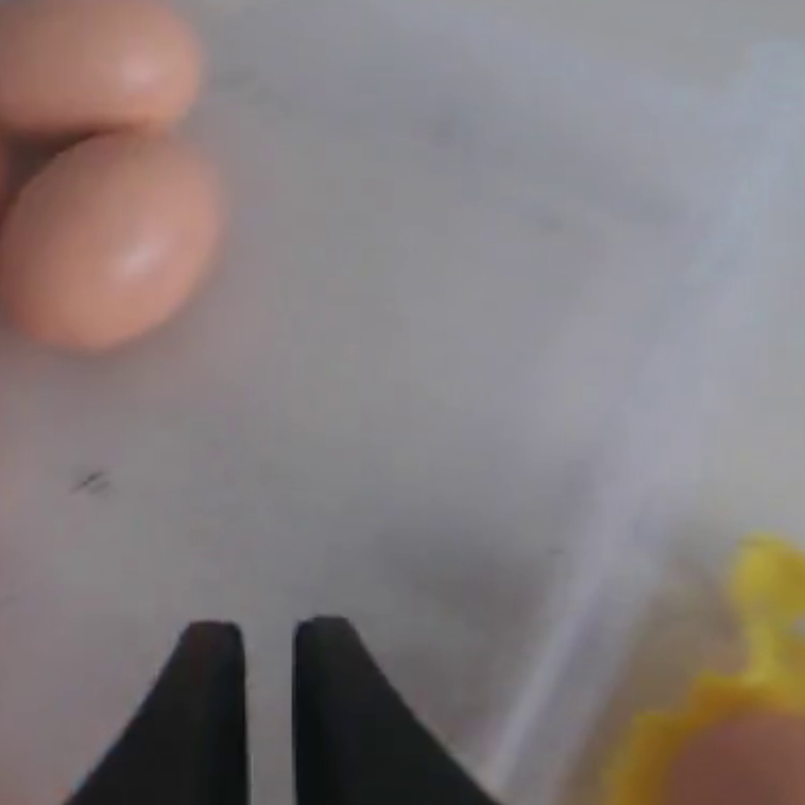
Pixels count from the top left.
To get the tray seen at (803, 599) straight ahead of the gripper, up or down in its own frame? Shift down.
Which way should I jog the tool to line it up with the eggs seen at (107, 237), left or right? Should be left.
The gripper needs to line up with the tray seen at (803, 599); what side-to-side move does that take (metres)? Probably 0.111 m to the right.
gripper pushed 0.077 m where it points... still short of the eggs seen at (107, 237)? Yes
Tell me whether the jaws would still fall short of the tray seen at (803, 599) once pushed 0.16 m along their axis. No
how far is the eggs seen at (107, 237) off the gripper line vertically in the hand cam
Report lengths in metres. I'd say 0.030 m up.
